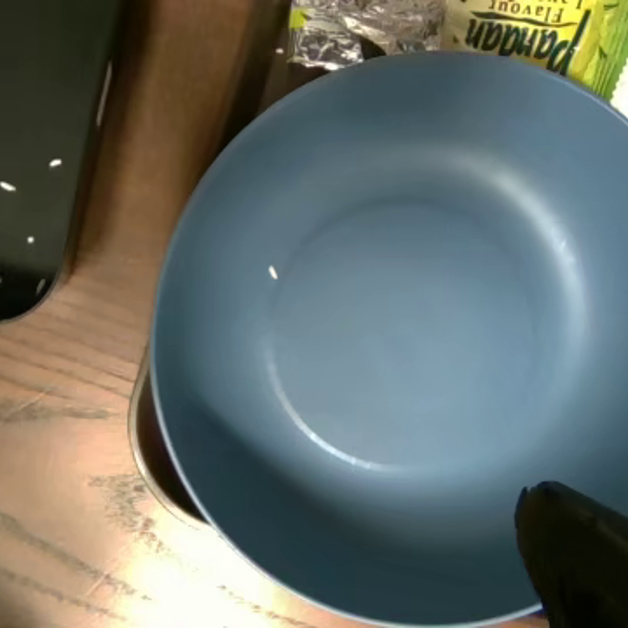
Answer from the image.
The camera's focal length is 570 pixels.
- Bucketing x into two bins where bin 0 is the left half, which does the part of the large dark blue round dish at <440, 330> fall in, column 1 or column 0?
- column 1
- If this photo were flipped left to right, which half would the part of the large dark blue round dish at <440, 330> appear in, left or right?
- left
